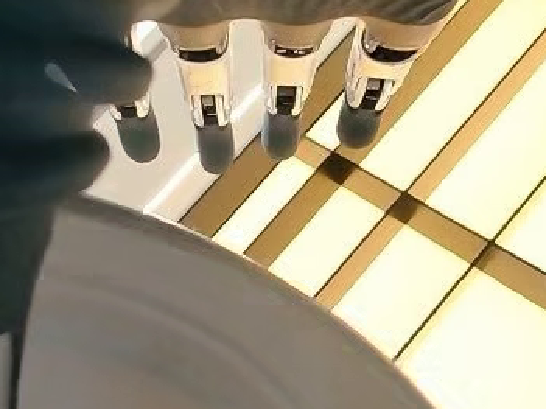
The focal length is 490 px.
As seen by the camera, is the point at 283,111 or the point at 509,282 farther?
the point at 509,282

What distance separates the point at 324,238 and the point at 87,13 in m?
0.905

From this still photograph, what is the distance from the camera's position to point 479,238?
862 millimetres

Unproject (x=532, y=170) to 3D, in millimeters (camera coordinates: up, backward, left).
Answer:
(50, -873, -420)

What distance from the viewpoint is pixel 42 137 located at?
6.1 centimetres

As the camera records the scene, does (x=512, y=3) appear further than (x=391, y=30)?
Yes

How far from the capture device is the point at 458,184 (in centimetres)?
90.2

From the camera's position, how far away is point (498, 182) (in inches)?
34.61

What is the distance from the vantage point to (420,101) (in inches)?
40.15

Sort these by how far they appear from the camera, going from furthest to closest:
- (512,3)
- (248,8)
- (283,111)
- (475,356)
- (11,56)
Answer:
(512,3) → (475,356) → (283,111) → (248,8) → (11,56)

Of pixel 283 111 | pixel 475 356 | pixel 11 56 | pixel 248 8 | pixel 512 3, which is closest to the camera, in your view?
pixel 11 56

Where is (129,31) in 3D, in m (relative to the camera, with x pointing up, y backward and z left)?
(0.024, -0.071, 0.020)

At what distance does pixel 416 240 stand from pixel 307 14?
2.734 feet

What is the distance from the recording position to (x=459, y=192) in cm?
89.6

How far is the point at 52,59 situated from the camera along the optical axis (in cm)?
5.9

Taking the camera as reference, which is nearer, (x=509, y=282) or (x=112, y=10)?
(x=112, y=10)

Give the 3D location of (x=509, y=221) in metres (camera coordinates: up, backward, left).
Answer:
(-0.033, -0.852, -0.381)

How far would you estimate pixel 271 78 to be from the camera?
0.167 metres

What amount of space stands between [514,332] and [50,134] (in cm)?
82.5

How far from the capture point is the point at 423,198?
0.928 meters

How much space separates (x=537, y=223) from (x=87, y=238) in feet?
2.831

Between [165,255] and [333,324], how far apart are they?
0.141 ft

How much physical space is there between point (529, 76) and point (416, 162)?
24.0 centimetres
